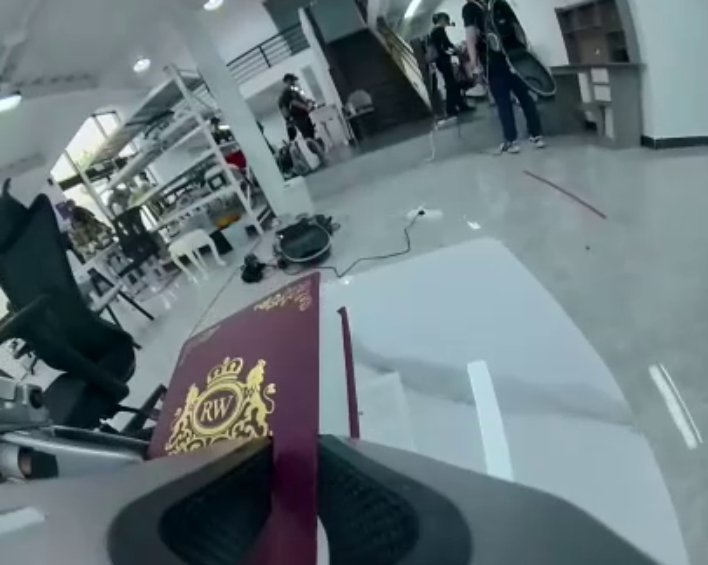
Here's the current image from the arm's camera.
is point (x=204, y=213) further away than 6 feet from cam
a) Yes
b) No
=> a) Yes
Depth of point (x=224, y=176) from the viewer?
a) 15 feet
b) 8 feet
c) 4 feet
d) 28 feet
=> b) 8 feet
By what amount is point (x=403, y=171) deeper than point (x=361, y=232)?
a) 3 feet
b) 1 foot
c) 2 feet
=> a) 3 feet
